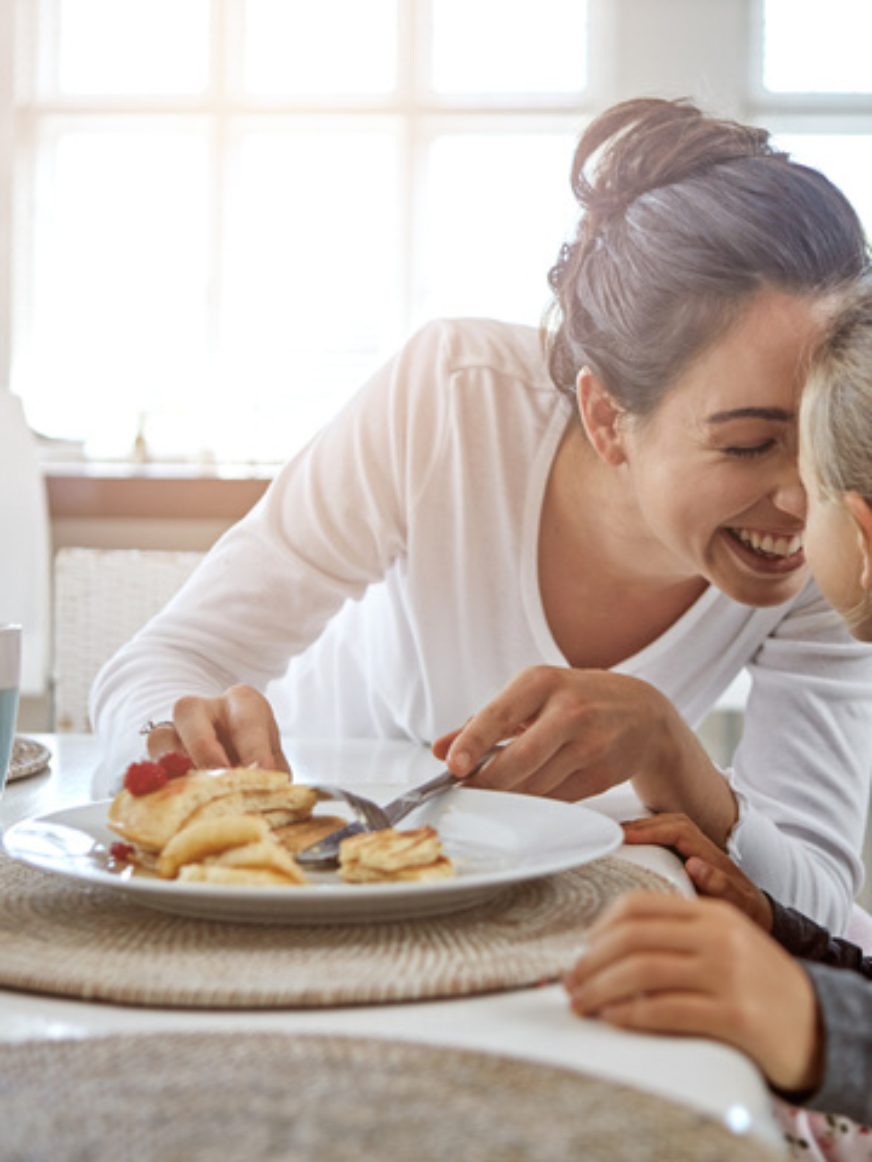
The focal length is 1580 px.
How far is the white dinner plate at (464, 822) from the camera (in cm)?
77.0
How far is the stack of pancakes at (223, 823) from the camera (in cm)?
79.1
